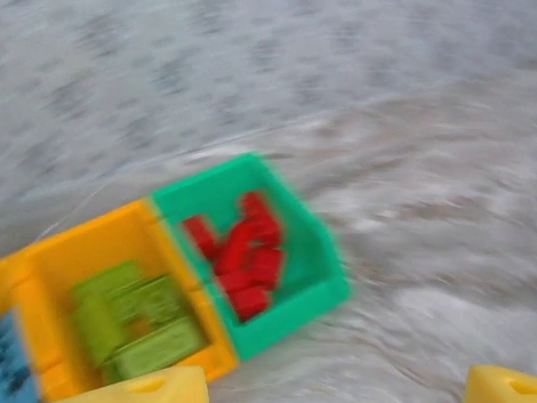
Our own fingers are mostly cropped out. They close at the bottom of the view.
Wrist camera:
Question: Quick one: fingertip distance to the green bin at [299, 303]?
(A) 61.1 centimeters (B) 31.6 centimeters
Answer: (B)

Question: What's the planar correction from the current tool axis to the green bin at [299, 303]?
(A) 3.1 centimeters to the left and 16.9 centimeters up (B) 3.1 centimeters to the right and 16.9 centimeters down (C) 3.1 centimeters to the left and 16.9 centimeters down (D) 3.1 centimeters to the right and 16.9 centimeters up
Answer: (C)

